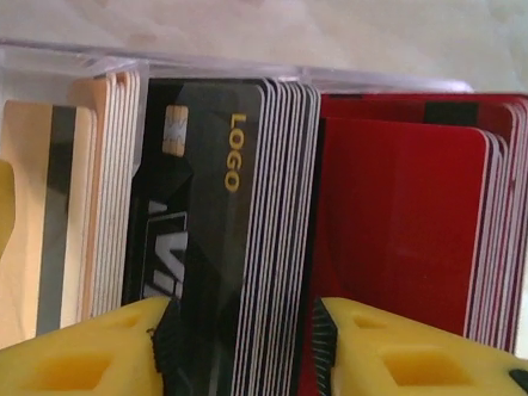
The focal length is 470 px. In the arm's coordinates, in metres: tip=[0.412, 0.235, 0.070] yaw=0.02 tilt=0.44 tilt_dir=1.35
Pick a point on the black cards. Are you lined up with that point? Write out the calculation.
Black cards: at (222, 211)
Spot straight below the gripper: (248, 320)
Offset right in the picture: about -0.006 m
Offset up in the picture: about 0.023 m
Picture right, in the arm's axes = (cos(yaw), sin(yaw)) = (cos(0.02), sin(0.02)) = (1.000, 0.020)
Picture up, in the arm's axes = (-sin(yaw), cos(yaw)) = (-0.020, 1.000)
Move = offset right * picture right + offset up * picture up = -0.006 * (1.000, 0.020) + 0.023 * (-0.020, 1.000) = (-0.006, 0.023) m
Target = tip + move = (0.412, 0.235) + (-0.006, 0.023) = (0.406, 0.258) m
Distance to move = sqrt((-0.006)^2 + 0.023^2) = 0.024 m
Lined up (within 0.02 m)? 0.024 >= 0.02, so no
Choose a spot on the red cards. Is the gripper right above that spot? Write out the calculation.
Red cards: at (400, 211)
Spot straight below the gripper: (248, 320)
Offset right in the picture: about 0.027 m
Offset up in the picture: about 0.023 m
Picture right, in the arm's axes = (cos(yaw), sin(yaw)) = (cos(0.02), sin(0.02)) = (1.000, 0.020)
Picture up, in the arm's axes = (-sin(yaw), cos(yaw)) = (-0.020, 1.000)
Move = offset right * picture right + offset up * picture up = 0.027 * (1.000, 0.020) + 0.023 * (-0.020, 1.000) = (0.027, 0.024) m
Target = tip + move = (0.412, 0.235) + (0.027, 0.024) = (0.439, 0.259) m
Distance to move = sqrt(0.027^2 + 0.024^2) = 0.036 m
Lined up (within 0.02 m)? 0.036 >= 0.02, so no
